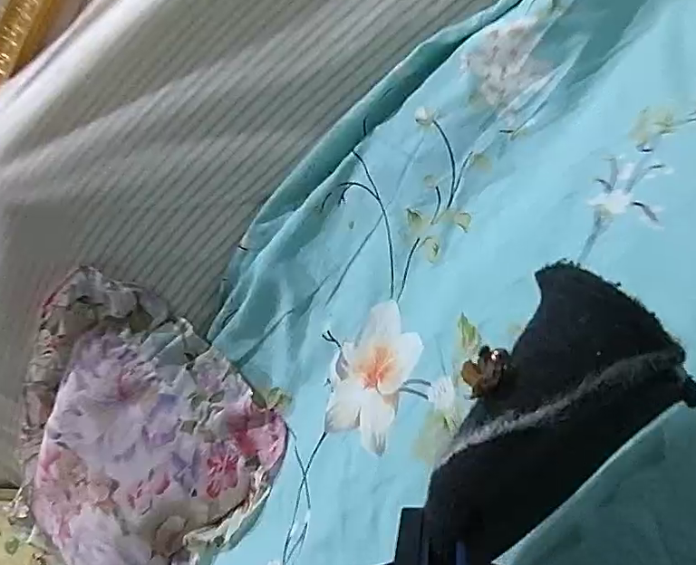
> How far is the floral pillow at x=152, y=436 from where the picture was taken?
0.475 meters
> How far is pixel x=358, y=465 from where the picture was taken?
0.351 meters
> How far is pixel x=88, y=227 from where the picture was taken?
0.464 meters
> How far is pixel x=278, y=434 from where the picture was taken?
0.457 meters
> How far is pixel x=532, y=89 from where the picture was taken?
0.349 meters
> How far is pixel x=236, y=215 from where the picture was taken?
0.474 meters
